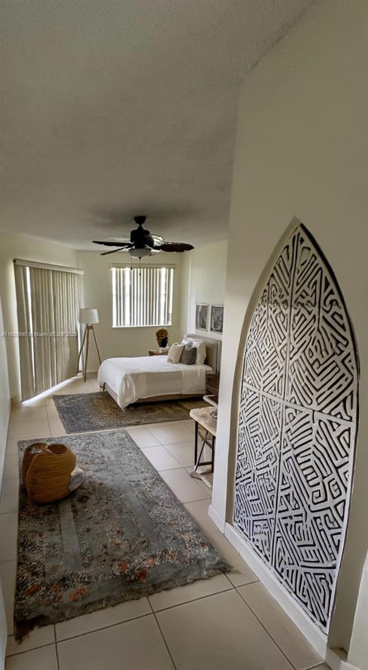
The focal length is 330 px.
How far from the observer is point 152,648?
151cm

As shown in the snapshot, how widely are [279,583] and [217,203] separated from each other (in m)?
3.14

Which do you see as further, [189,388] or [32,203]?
[189,388]

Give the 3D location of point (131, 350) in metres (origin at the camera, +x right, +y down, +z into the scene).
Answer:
(-1.14, 0.33, 7.10)

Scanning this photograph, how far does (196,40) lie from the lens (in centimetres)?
131

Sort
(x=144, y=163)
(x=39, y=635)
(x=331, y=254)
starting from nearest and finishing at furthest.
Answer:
1. (x=331, y=254)
2. (x=39, y=635)
3. (x=144, y=163)

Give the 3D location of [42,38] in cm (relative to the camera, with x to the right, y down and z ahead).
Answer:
(-55, -116, 129)

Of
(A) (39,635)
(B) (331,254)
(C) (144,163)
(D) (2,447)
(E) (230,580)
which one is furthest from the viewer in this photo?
(D) (2,447)

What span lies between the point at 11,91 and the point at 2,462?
9.12 feet

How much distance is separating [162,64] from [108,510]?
277 centimetres

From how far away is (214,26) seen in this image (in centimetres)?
124

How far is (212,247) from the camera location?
571cm

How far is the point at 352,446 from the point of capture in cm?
130

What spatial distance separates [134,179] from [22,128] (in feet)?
3.18

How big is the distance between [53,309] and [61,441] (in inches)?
103

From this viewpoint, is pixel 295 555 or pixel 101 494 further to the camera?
pixel 101 494

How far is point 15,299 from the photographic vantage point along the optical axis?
4809 millimetres

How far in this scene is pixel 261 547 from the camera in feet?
6.11

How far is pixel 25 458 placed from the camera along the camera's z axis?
2787 millimetres

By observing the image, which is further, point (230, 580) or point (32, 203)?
point (32, 203)

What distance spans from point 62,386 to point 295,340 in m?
5.20

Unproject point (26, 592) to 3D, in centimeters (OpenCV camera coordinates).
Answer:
(-85, 139, 178)

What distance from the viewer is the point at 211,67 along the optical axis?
148 cm
